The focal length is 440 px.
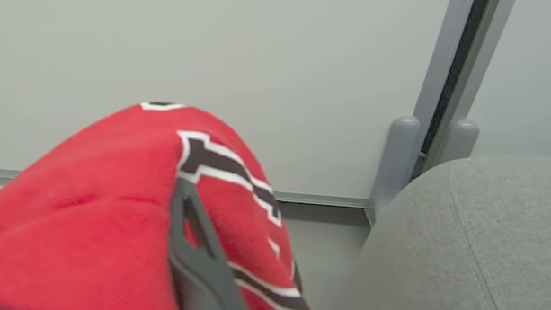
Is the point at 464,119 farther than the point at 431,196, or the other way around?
the point at 464,119

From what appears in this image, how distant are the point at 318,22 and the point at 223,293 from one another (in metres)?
0.590

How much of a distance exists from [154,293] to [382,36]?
622 millimetres

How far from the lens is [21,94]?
660mm

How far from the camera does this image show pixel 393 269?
1.364ft

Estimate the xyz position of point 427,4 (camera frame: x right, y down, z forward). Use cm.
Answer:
(18.6, -19.1, 62.1)

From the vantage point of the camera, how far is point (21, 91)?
65.6cm

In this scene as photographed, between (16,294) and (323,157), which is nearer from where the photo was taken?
(16,294)

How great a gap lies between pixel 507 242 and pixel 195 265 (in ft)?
1.070

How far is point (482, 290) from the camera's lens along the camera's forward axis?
12.82 inches

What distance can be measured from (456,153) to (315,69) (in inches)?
10.08

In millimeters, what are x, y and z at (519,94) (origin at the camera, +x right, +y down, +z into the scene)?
(328, -83, 701)

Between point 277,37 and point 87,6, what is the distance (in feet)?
0.892

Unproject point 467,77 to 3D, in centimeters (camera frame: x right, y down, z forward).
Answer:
(25.7, -10.6, 68.4)

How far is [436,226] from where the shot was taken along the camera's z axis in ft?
1.292

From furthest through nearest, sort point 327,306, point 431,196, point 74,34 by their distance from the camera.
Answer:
point 327,306
point 74,34
point 431,196

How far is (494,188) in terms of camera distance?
1.328ft

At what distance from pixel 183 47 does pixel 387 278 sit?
40.9 cm

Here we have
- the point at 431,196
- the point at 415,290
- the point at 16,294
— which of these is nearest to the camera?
the point at 16,294

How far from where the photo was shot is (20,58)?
0.626 m

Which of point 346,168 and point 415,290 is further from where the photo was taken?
point 346,168

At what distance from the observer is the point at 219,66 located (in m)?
0.653

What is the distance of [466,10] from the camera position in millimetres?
630
